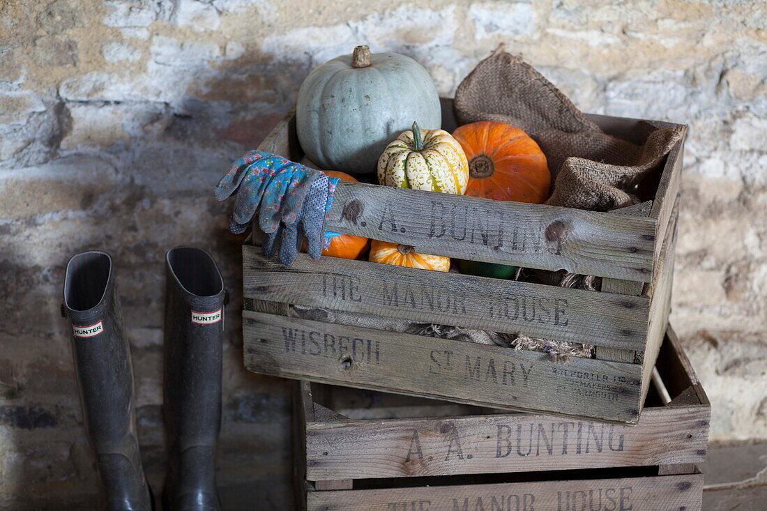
Out of the pair of gardening gloves at (279, 203) and the burlap sack, the one further from the camera is the burlap sack.
Pixel (618, 254) and the burlap sack at (560, 134) sit about 0.4 m from each other.
The vector from the rubber boot at (192, 376) to the pair of gardening gloves at (279, 203) has a length of 0.4 m.
The distance between the camera and the orange pumpkin at (503, 162) comes out to 1.7 m.
In camera coordinates, the rubber boot at (192, 376) has a depth of 1.8 m.
